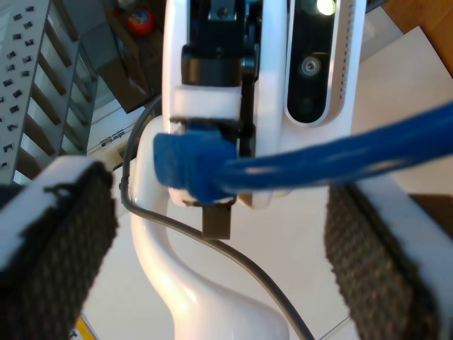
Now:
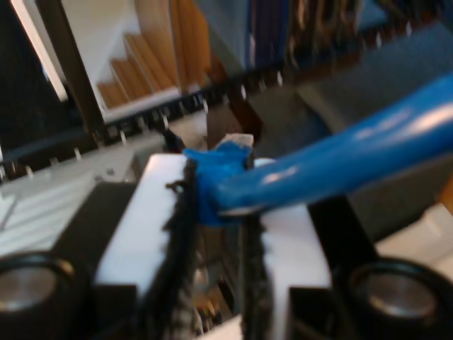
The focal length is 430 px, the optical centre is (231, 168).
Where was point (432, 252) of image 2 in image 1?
[368, 52]
